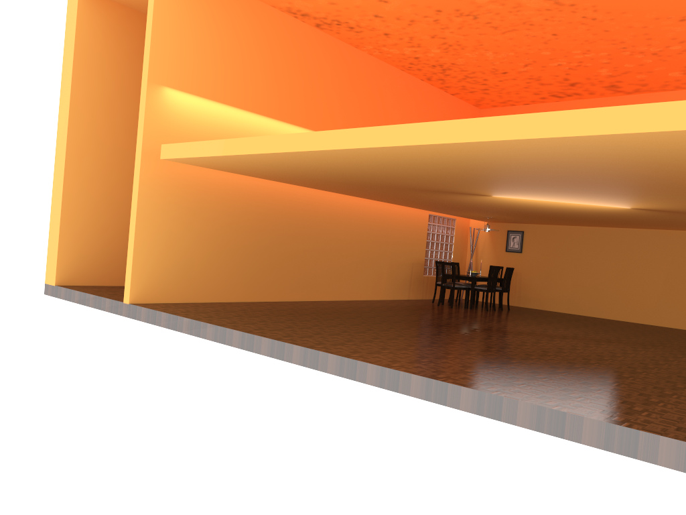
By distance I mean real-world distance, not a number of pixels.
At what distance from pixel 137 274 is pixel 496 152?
4.60 m

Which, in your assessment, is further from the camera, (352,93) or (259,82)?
(352,93)

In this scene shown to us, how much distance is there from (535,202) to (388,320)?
8.28 ft

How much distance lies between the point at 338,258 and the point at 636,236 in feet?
18.2

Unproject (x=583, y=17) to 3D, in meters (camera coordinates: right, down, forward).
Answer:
(3.16, -3.16, 7.82)

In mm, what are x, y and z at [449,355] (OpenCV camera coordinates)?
(978, 892, 5439)

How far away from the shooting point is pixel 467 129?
4.22 metres

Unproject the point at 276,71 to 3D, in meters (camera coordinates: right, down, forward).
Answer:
(-0.96, -2.67, 8.55)

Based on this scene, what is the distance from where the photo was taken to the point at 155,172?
7224 mm

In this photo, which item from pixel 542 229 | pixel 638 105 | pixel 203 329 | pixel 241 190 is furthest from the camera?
pixel 542 229

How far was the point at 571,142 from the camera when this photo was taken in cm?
391

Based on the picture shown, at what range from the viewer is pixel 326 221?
9.60 metres

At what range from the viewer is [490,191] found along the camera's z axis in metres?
7.08

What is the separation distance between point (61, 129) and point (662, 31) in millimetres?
8469

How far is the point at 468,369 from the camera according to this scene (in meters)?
4.83

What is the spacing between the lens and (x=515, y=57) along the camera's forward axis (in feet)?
31.4

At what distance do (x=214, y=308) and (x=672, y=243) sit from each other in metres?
8.07

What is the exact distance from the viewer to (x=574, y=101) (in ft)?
38.5

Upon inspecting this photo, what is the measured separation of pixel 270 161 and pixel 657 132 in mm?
3784

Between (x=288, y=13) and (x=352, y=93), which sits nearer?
(x=288, y=13)

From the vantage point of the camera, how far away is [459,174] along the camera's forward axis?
589cm

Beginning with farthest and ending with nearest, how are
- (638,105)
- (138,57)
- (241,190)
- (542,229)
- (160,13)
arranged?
1. (542,229)
2. (138,57)
3. (241,190)
4. (160,13)
5. (638,105)
